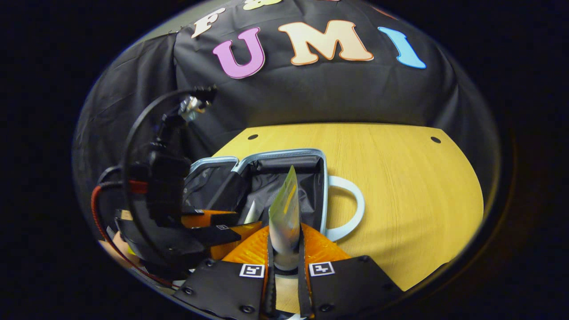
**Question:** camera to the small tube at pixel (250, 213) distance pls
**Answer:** 30.6 cm

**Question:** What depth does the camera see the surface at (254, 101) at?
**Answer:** 64.3 cm

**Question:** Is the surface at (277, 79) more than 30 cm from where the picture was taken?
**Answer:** yes

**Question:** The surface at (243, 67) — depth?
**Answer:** 51.0 cm

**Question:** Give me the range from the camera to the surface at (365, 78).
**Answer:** 42.0 cm

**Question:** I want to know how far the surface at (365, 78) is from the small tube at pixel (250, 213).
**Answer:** 69.7 cm

